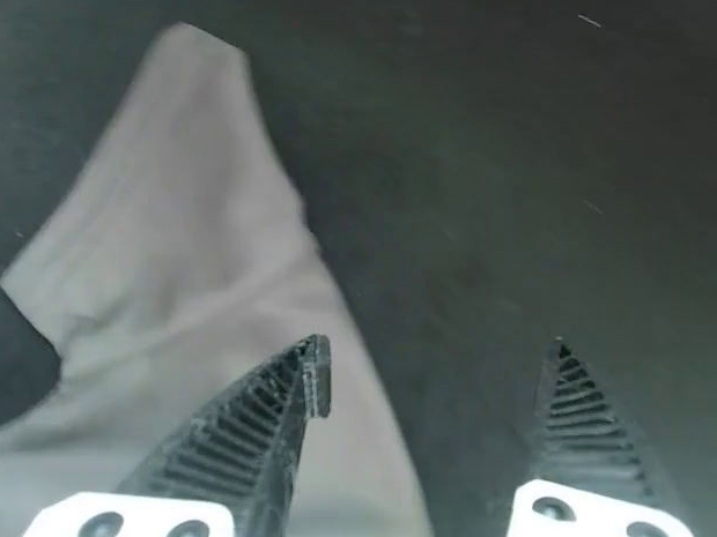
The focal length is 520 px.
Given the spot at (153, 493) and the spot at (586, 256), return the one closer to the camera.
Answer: spot at (153, 493)
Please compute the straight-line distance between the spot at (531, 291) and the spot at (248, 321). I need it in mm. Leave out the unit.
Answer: 110
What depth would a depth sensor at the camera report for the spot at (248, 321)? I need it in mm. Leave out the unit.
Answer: 206
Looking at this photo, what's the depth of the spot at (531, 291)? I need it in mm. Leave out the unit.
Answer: 203
